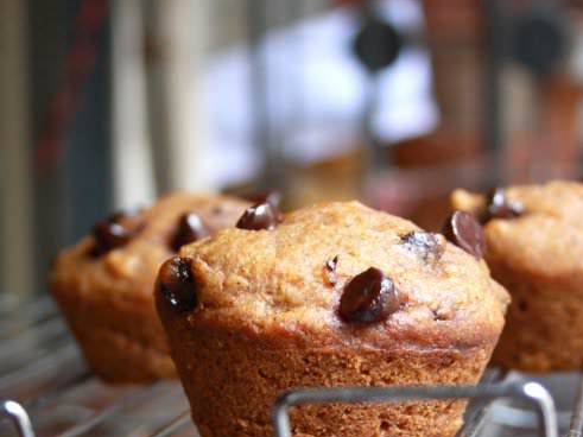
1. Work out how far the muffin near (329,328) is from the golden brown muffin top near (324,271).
1.0 centimeters
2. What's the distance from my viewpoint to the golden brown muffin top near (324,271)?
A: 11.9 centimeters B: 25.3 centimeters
B
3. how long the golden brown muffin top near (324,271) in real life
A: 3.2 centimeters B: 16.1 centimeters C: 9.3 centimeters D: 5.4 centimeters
D
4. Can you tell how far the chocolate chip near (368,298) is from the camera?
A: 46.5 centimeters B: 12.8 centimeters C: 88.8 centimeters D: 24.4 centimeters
D
